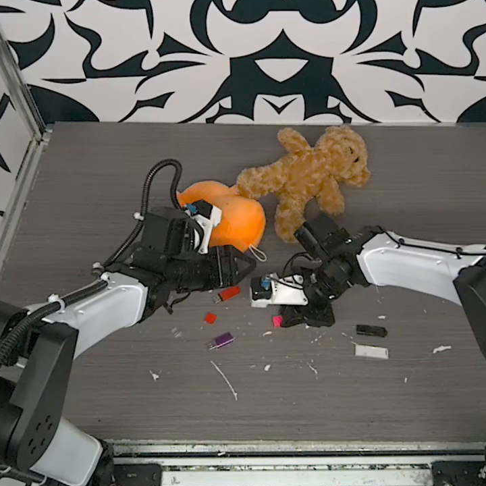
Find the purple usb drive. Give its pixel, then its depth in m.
(223, 341), 0.898 m
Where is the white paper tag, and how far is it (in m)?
(372, 352), 0.884 m
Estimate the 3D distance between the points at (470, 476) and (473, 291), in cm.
42.5
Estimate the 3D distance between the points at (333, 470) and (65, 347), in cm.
52.3
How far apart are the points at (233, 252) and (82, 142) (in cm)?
58.1
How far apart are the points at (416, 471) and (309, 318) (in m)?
0.275
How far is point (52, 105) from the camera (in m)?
1.212
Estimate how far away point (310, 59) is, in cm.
112.8
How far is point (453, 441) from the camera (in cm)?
80.6
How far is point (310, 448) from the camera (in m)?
0.810
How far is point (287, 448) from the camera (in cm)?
81.4
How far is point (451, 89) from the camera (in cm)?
119.0
